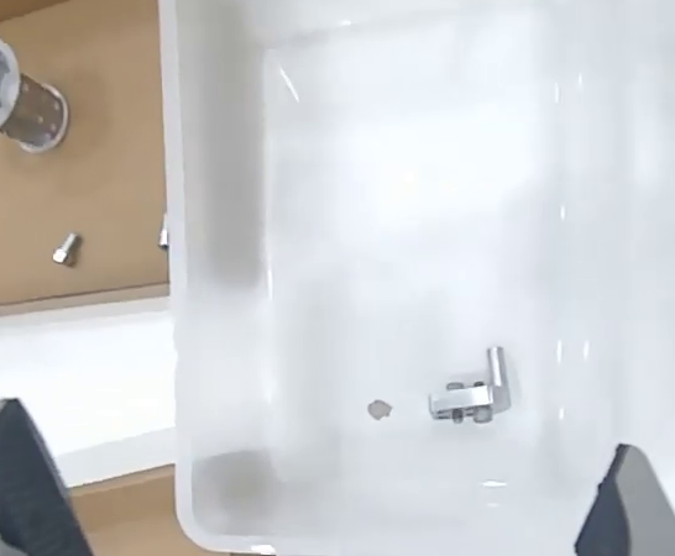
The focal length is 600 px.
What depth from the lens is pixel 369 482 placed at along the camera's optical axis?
1.084 ft

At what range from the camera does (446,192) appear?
1.154ft

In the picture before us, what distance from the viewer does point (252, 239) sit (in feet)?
1.20

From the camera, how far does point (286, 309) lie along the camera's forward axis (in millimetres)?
357

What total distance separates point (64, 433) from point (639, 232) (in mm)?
359

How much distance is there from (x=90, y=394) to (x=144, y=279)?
8.3cm

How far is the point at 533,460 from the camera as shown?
0.32 metres

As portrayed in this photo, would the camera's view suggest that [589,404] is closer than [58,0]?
Yes

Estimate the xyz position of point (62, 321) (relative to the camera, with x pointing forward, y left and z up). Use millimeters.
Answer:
(379, 180, -26)

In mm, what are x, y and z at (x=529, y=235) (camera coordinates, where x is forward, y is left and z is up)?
(339, -103, 22)

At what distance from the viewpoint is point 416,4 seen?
1.210ft

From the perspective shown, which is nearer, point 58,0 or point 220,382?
point 220,382

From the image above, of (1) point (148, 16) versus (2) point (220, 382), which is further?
(1) point (148, 16)

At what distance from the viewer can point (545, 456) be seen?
31.8 centimetres

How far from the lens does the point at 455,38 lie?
0.36 m

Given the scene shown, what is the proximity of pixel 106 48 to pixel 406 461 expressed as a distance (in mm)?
322

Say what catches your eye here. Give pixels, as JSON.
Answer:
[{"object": "clear bin", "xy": [199, 139]}]

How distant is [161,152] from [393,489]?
0.831 ft
